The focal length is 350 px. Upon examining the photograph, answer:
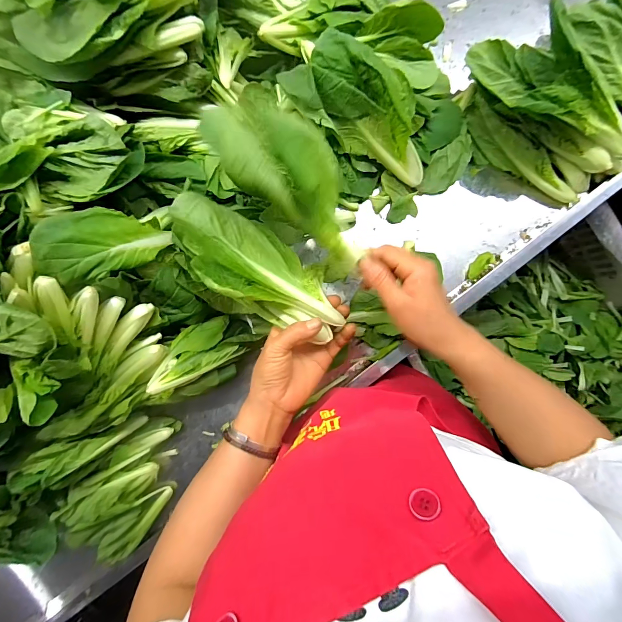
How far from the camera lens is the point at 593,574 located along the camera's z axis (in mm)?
179

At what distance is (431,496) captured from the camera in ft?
0.71

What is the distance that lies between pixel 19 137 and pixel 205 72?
0.19 meters

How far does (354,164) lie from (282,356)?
0.826ft

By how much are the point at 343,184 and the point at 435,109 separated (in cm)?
13.9

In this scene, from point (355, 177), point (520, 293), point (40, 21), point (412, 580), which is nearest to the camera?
point (412, 580)

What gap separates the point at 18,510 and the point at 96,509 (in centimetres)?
12.9

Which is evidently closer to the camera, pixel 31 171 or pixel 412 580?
pixel 412 580

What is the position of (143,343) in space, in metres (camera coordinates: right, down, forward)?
(-0.190, 0.037, 0.394)

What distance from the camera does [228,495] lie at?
328 millimetres

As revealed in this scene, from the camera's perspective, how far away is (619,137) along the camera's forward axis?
0.37 m

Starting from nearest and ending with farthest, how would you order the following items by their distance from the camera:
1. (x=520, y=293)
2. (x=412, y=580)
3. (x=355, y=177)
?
(x=412, y=580)
(x=355, y=177)
(x=520, y=293)

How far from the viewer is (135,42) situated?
324mm

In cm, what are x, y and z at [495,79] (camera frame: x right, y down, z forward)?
(20.7, -26.1, 38.9)

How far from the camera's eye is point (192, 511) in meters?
0.33

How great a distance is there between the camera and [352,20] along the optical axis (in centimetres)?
39.3

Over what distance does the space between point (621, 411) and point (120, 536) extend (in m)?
0.85

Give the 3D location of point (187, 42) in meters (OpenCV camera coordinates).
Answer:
(-0.122, -0.265, 0.341)

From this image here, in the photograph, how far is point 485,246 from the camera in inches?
17.42

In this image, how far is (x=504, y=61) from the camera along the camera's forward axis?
383 millimetres

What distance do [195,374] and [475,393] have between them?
0.30 meters

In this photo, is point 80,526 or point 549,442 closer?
point 549,442

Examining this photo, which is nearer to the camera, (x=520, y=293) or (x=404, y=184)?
(x=404, y=184)
